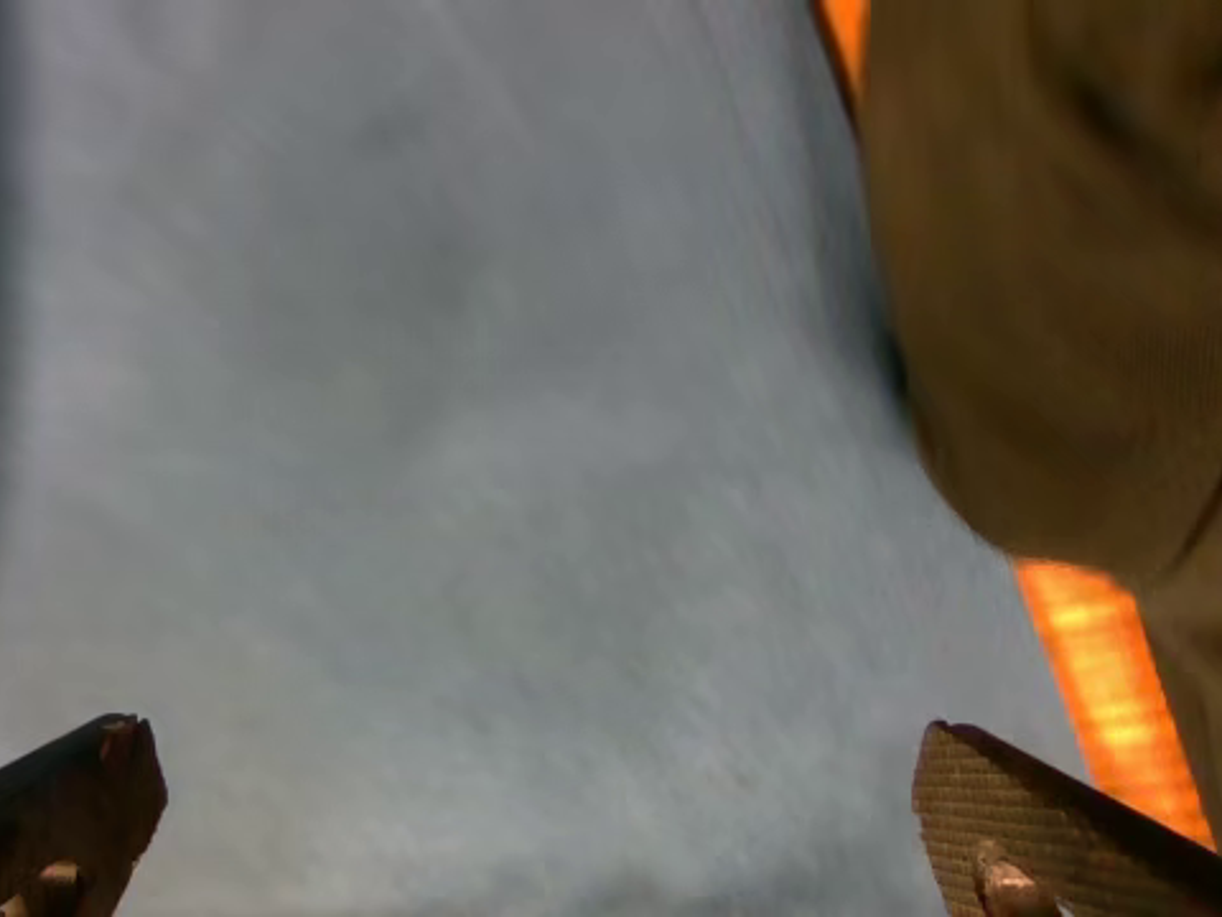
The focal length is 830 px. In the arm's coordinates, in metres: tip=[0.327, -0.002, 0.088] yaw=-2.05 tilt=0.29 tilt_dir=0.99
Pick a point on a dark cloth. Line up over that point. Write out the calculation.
Dark cloth: at (1113, 143)
Going straight down, the gripper lands at: (667, 449)
Error right in the picture: about 0.063 m
Error up in the picture: about 0.064 m
Picture right, in the arm's axes = (cos(yaw), sin(yaw)) = (cos(-2.05), sin(-2.05)) = (-0.461, -0.887)
Picture up, in the arm's axes = (-sin(yaw), cos(yaw)) = (0.887, -0.461)
Move = error right * picture right + error up * picture up = 0.063 * (-0.461, -0.887) + 0.064 * (0.887, -0.461) = (0.028, -0.085) m
Goal = tip + move = (0.327, -0.002) + (0.028, -0.085) = (0.355, -0.087) m
Length of the move = sqrt(0.028^2 + (-0.085)^2) = 0.089 m
Lined up already (within 0.02 m)? 0.089 >= 0.02, so no
